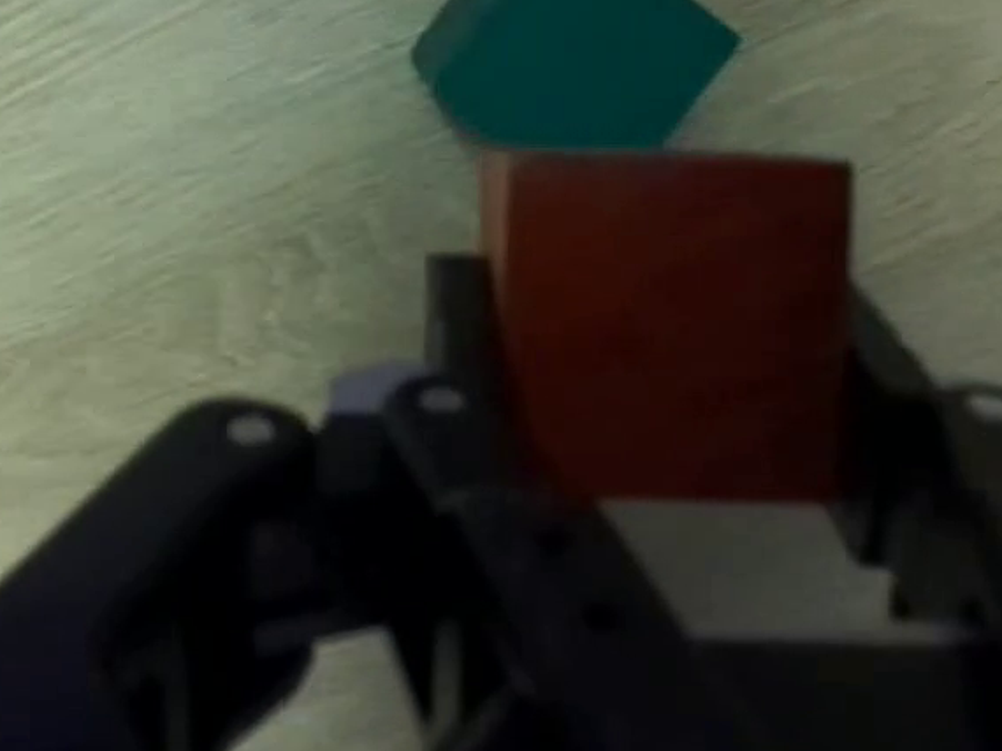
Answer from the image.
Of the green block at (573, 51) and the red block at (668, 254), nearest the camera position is the red block.
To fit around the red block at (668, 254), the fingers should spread 4 centimeters.
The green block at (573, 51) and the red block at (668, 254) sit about 13 centimeters from each other.
